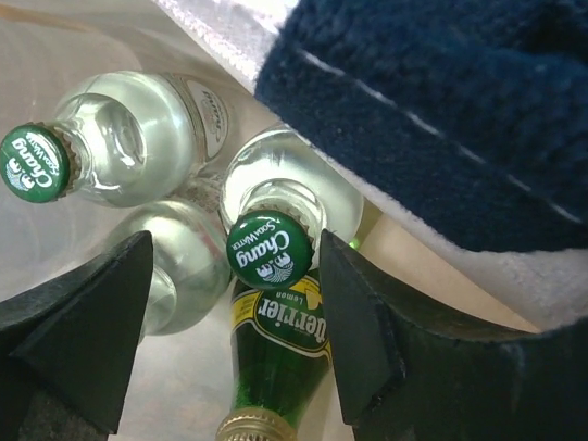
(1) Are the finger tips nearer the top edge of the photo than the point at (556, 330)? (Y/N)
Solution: Y
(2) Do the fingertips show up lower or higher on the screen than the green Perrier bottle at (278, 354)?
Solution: higher
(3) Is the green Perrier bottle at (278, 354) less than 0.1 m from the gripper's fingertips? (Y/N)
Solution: Y
